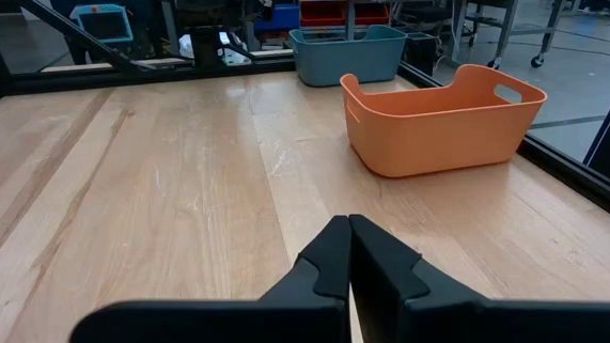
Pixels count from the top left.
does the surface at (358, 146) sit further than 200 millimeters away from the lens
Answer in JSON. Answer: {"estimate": true}
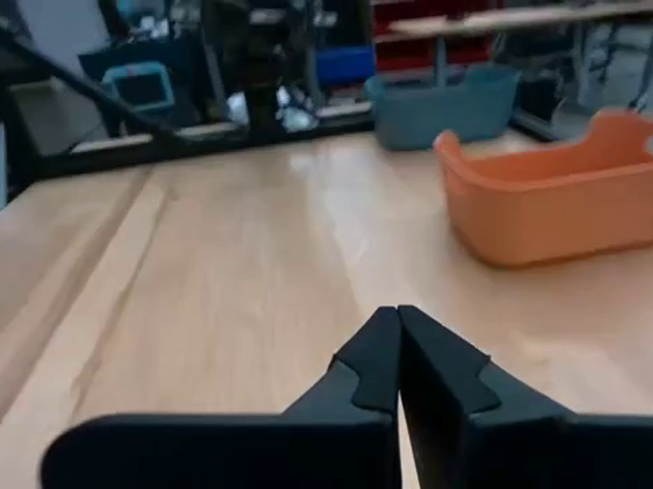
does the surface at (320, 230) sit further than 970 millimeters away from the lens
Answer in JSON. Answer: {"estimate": false}
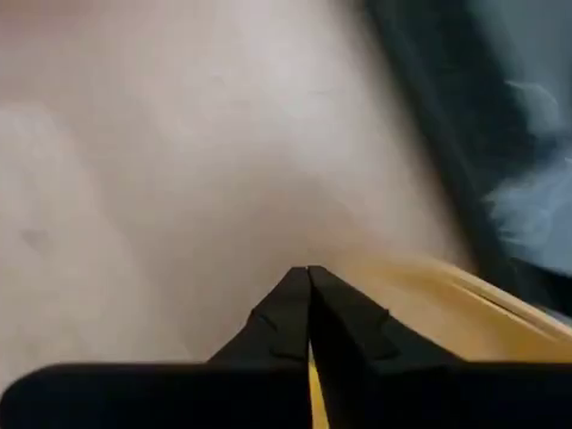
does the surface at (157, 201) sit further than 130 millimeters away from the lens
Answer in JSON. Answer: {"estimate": true}
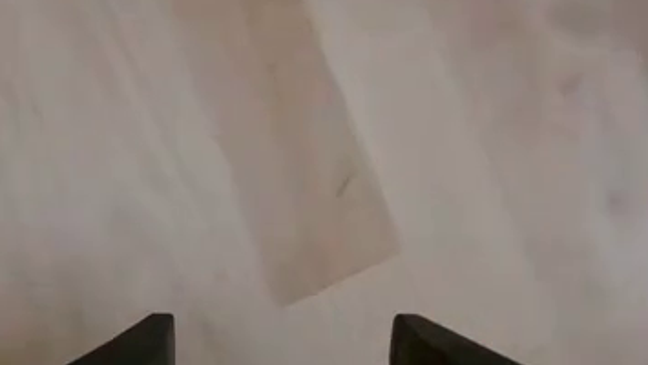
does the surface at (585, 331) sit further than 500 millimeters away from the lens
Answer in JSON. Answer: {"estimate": false}
